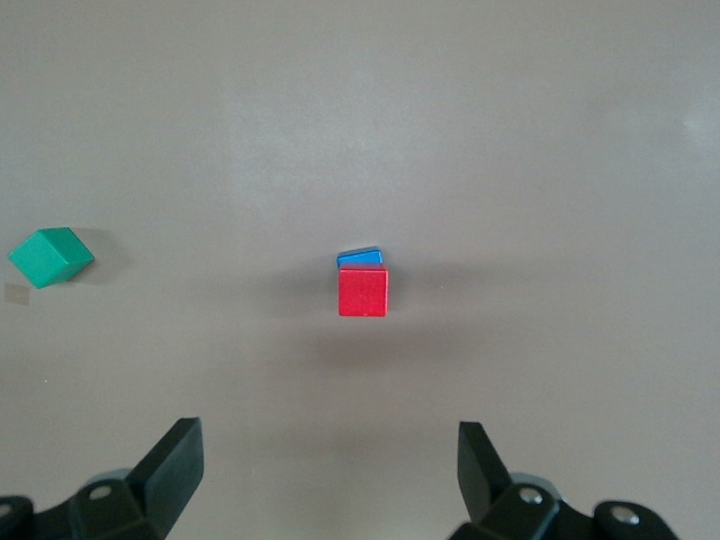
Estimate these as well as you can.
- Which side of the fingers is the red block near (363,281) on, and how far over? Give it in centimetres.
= right 1.4
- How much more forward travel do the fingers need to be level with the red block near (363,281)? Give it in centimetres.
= 28.0
